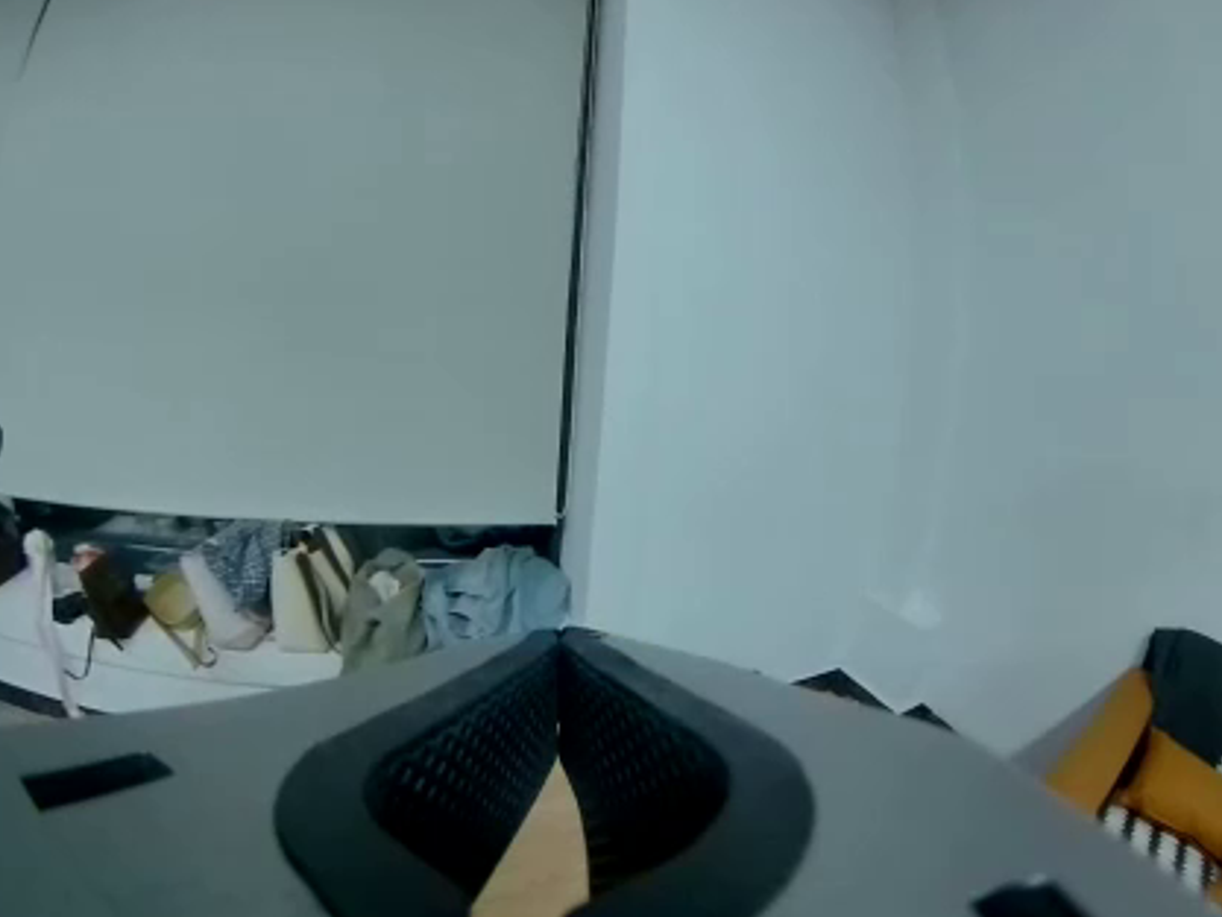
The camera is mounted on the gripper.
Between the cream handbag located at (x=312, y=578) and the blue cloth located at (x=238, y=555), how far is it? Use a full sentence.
The cream handbag located at (x=312, y=578) lies at a distance from the blue cloth located at (x=238, y=555) of about 170 mm.
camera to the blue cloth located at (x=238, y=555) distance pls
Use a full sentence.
The distance between the lens and the blue cloth located at (x=238, y=555) is 806 mm.
